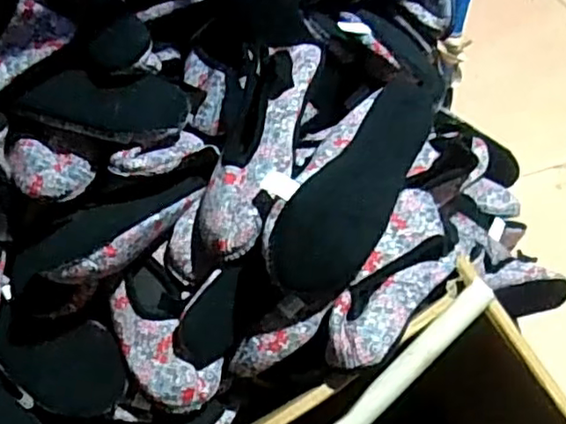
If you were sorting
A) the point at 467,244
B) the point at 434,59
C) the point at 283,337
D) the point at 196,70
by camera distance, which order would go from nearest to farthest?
the point at 283,337
the point at 467,244
the point at 196,70
the point at 434,59

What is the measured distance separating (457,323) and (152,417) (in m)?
0.310

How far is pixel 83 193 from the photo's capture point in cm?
71.4

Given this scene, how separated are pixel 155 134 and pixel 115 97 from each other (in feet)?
0.212

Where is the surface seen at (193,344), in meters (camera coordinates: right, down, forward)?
(-0.087, 0.128, 0.627)

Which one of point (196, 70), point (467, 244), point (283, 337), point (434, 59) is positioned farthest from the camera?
point (434, 59)

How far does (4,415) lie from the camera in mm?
632

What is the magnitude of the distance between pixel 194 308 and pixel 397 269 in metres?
0.197

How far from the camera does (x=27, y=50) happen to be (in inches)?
27.23

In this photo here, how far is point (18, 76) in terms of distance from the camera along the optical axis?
27.05 inches

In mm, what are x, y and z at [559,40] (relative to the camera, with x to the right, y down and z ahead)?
(576, -357, 1400)

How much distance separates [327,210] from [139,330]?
219 millimetres

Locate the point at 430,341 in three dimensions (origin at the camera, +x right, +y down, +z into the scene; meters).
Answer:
(0.136, 0.120, 0.613)

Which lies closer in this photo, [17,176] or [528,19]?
[17,176]

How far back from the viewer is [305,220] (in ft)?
1.962

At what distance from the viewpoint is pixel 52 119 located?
0.693 metres

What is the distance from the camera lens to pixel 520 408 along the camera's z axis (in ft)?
1.997

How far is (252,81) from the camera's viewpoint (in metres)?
0.711

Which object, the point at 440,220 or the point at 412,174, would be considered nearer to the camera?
the point at 440,220

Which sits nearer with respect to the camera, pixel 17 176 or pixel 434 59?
pixel 17 176

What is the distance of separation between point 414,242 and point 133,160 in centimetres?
29.2

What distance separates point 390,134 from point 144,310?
0.989ft

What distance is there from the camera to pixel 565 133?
122.1 cm
